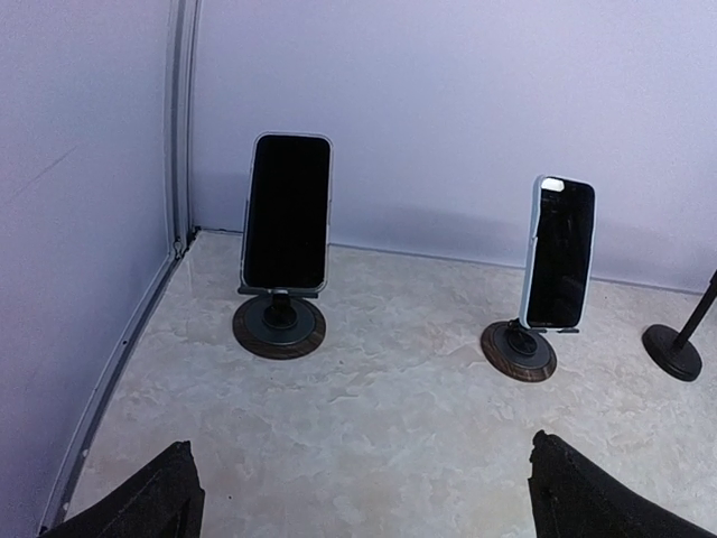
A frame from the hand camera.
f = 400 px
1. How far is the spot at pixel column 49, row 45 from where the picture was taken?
The spot at pixel column 49, row 45 lies at roughly 7 inches from the camera.
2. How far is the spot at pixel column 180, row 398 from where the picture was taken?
The spot at pixel column 180, row 398 lies at roughly 12 inches from the camera.
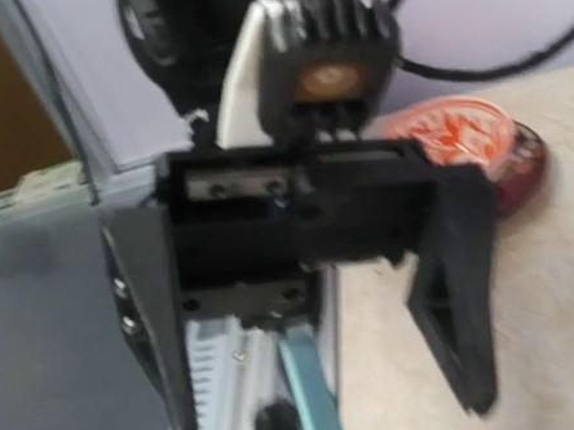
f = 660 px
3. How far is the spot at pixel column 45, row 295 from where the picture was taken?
The spot at pixel column 45, row 295 lies at roughly 27 inches from the camera.
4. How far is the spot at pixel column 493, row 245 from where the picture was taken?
The spot at pixel column 493, row 245 lies at roughly 9 inches from the camera.
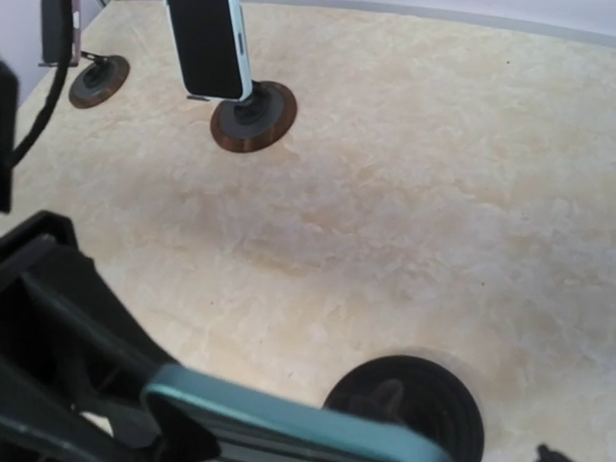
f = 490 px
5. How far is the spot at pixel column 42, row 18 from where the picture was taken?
The spot at pixel column 42, row 18 lies at roughly 21 inches from the camera.
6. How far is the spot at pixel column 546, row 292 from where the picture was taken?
The spot at pixel column 546, row 292 lies at roughly 13 inches from the camera.
